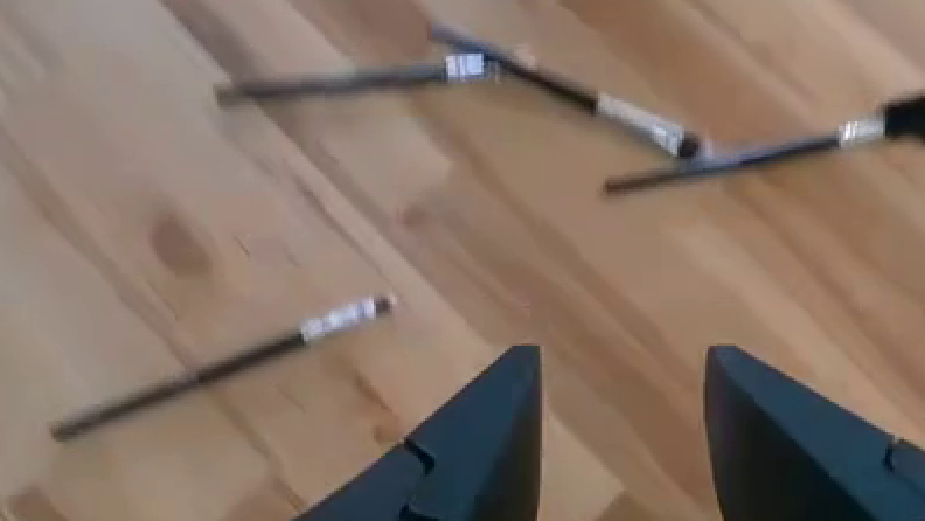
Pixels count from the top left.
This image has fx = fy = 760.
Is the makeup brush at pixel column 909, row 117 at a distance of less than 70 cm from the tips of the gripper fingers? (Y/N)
Y
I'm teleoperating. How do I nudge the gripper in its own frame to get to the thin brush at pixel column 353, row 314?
9.6 cm to the left, 7.9 cm down and 18.5 cm forward
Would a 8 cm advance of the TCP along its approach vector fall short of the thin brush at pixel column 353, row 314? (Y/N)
Y
